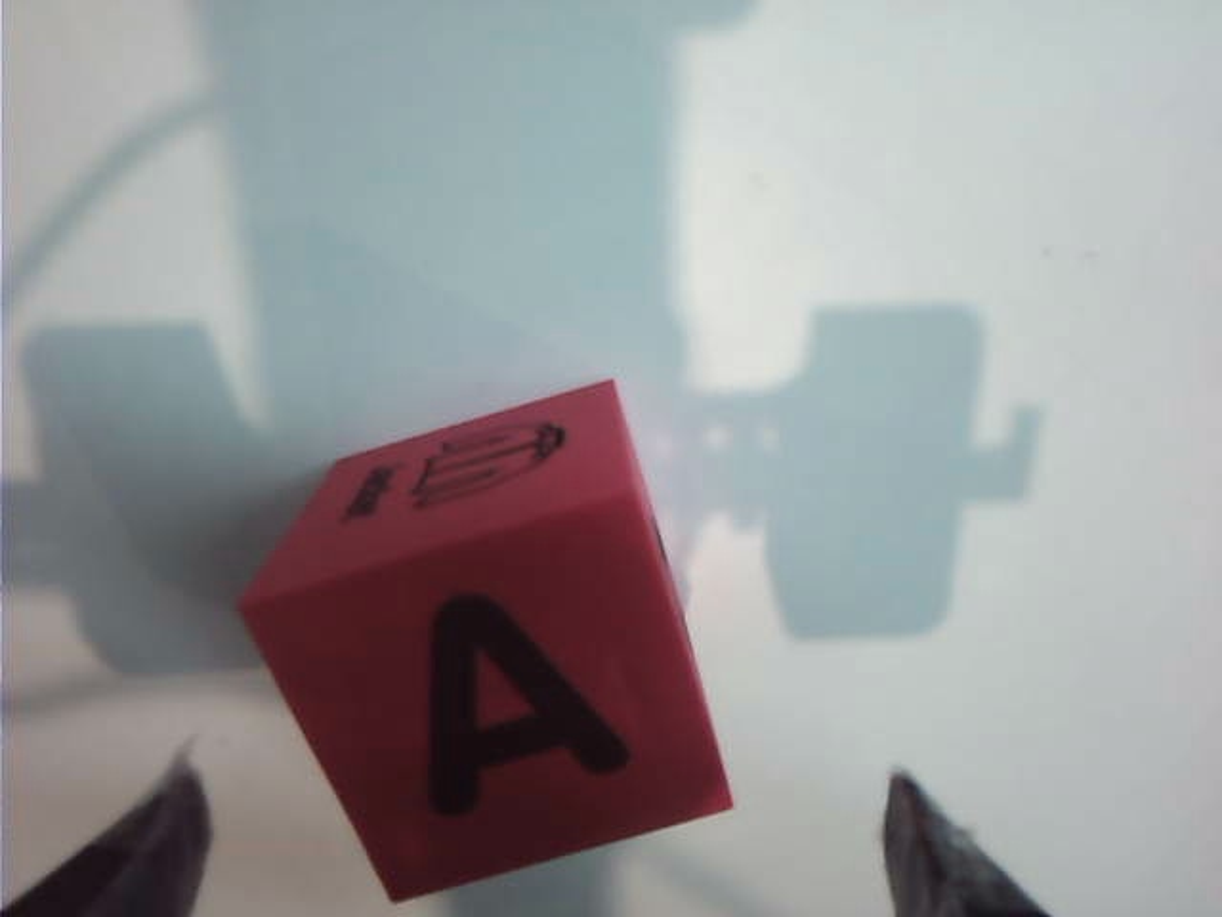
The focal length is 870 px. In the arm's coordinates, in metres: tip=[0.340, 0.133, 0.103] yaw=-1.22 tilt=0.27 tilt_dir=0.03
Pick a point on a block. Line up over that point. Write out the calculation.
Block: pixel (464, 616)
Going straight down, the gripper lands at: (543, 724)
Error right in the picture ≈ -0.009 m
Error up in the picture ≈ 0.015 m
Picture right, in the arm's axes = (cos(yaw), sin(yaw)) = (cos(-1.22), sin(-1.22)) = (0.344, -0.939)
Picture up, in the arm's axes = (-sin(yaw), cos(yaw)) = (0.939, 0.344)
Move = error right * picture right + error up * picture up = -0.009 * (0.344, -0.939) + 0.015 * (0.939, 0.344) = (0.011, 0.014) m
New position = tip + move = (0.340, 0.133) + (0.011, 0.014) = (0.351, 0.147) m
Length of the move = sqrt(0.011^2 + 0.014^2) = 0.018 m
Already lined up (within 0.02 m)? 0.018 < 0.02, so yes
